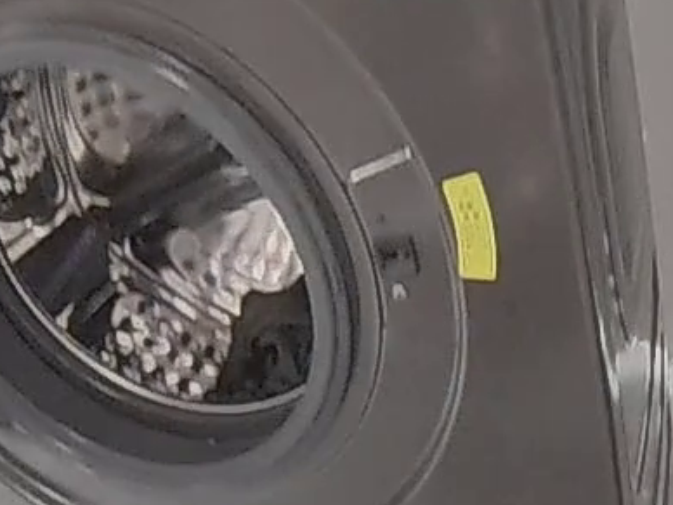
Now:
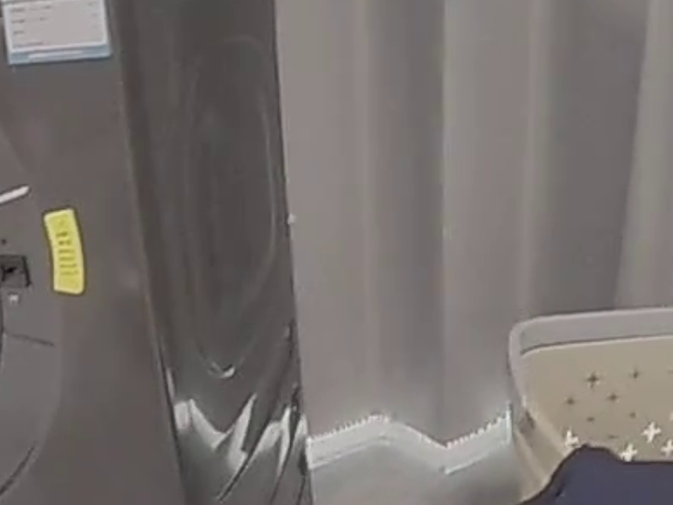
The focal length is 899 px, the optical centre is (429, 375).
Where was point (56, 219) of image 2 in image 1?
[456, 187]
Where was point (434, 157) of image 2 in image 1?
out of view
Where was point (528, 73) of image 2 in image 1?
out of view
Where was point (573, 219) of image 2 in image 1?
out of view
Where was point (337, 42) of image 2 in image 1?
out of view
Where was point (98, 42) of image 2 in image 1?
out of view
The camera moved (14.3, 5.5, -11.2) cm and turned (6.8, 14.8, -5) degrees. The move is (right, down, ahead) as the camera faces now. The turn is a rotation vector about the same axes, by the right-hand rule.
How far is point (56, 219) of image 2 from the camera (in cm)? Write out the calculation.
Same point in image 1: (456, 187)
Lens distortion: too large to triangulate
Depth by eye ≈ 53.7 cm
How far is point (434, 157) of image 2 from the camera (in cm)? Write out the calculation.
Same point in image 1: out of view, so can't triangulate
Depth by eye ≈ 104.6 cm
